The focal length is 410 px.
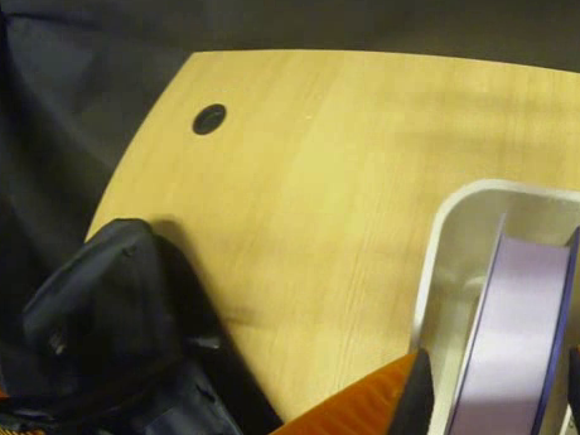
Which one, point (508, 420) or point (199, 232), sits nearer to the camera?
point (508, 420)

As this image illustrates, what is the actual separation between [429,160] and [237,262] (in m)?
0.23

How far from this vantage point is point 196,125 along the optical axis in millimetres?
564

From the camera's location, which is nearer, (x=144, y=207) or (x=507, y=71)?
(x=507, y=71)

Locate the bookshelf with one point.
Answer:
(448,233)

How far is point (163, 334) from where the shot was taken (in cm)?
32.9

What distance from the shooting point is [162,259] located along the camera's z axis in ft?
1.25

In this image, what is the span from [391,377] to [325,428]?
0.04m

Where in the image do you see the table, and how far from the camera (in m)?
(334, 145), 0.439 m

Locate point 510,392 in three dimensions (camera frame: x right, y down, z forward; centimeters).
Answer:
(5.9, 6.2, 9.8)

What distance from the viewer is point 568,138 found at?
1.067ft

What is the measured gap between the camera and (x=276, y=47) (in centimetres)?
55.4

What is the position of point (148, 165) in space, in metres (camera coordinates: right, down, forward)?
(-0.221, -0.077, 0.575)

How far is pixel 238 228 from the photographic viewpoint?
45.0cm

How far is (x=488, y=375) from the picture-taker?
4.06 inches

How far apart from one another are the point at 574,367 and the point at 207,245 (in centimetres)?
39.9

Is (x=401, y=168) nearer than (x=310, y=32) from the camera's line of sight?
Yes

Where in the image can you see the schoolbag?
(107, 334)

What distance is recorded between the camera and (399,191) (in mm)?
383

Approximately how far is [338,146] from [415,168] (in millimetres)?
94
